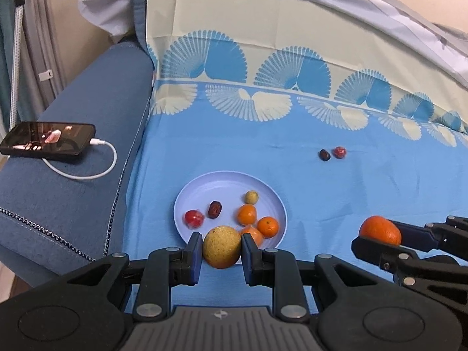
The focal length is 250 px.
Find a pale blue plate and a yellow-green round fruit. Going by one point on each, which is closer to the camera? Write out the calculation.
Pale blue plate: at (227, 183), depth: about 49.4 cm
Yellow-green round fruit: at (220, 247), depth: about 13.3 cm
Compare the depths: 13.3 < 49.4
Answer: yellow-green round fruit
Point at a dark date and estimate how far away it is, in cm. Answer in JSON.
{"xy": [214, 210], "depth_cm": 43.4}
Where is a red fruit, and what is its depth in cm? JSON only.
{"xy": [340, 152], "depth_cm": 58.9}
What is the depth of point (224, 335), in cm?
5.1
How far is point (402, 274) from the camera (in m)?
0.11
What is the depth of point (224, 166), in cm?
54.7
